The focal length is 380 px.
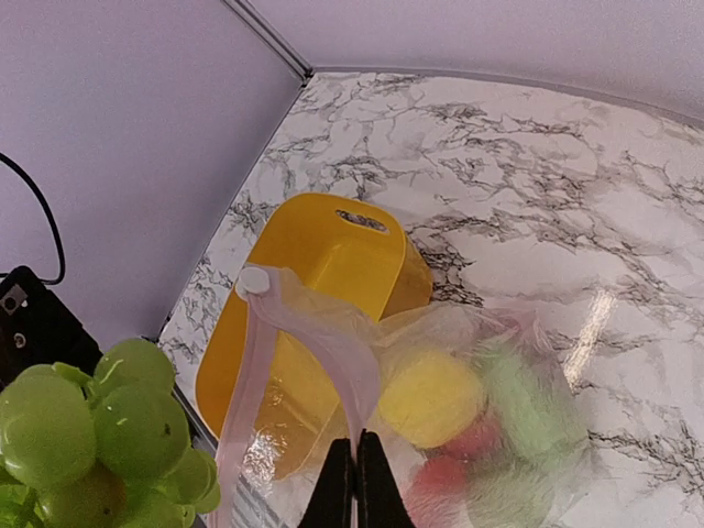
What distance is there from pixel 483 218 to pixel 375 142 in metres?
0.233

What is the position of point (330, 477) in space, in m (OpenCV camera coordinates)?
(-0.003, 0.047, 0.073)

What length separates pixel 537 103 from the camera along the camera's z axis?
44.6 centimetres

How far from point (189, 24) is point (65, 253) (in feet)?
1.686

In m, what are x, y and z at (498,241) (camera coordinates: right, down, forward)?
(0.182, -0.023, 0.418)

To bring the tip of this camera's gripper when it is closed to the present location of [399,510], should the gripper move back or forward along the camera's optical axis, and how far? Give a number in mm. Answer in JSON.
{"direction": "back", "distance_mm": 32}

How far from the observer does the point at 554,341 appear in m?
0.345

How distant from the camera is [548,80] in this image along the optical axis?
1.482 ft

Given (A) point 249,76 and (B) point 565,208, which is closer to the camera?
(B) point 565,208

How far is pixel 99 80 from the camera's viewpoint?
543 mm

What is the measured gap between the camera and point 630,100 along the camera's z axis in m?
0.369

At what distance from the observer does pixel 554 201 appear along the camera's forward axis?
0.393 metres

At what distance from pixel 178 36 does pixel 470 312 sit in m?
0.719

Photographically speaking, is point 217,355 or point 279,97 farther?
point 279,97

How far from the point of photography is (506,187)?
435mm

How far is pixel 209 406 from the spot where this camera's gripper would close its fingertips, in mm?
401

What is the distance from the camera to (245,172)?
0.824m

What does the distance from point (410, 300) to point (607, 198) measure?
25.9 centimetres

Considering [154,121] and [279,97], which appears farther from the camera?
[279,97]

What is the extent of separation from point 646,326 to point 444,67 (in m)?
0.494

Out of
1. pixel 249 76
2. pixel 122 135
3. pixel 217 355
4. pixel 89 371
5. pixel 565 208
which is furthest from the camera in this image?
pixel 249 76

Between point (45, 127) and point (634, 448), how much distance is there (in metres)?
0.939

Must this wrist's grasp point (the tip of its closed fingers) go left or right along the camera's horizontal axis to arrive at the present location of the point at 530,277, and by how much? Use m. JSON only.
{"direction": "right", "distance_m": 0.205}

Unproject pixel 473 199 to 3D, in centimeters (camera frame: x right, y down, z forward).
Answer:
(16.5, -7.7, 45.6)

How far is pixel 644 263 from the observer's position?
312 millimetres

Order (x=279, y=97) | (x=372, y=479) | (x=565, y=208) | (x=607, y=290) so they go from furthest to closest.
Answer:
1. (x=279, y=97)
2. (x=565, y=208)
3. (x=607, y=290)
4. (x=372, y=479)

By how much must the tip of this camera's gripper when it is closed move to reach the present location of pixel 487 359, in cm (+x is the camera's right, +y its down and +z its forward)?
(9.7, 1.4, 14.4)
